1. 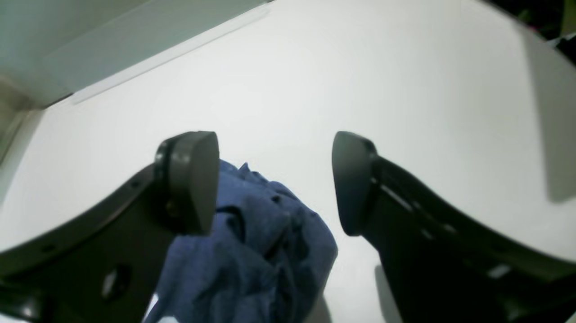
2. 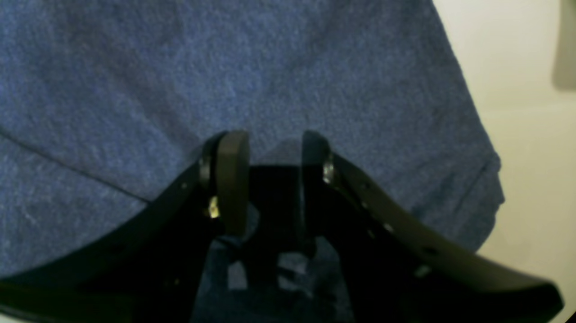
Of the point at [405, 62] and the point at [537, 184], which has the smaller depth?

The point at [405, 62]

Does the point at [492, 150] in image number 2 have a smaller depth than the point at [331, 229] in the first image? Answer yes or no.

Yes

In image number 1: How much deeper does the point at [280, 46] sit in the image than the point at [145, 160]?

~78 millimetres

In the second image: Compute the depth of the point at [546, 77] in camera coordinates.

~142 millimetres

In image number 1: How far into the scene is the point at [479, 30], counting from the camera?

~341 millimetres

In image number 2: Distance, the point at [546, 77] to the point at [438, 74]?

~73 millimetres

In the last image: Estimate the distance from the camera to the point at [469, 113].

~137 millimetres

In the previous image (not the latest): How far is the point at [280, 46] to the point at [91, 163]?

~368 millimetres

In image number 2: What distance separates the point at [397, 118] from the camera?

~131 millimetres

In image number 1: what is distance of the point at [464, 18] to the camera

~359 millimetres

